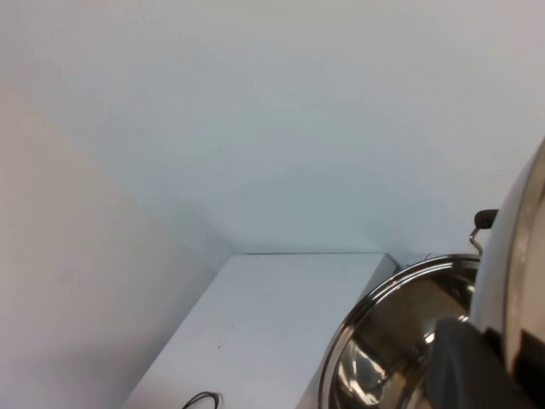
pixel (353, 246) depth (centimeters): 90.6
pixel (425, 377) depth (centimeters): 58.2
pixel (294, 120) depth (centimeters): 69.8
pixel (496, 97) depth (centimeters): 47.1
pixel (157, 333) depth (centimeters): 149.5
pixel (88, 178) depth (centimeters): 138.2
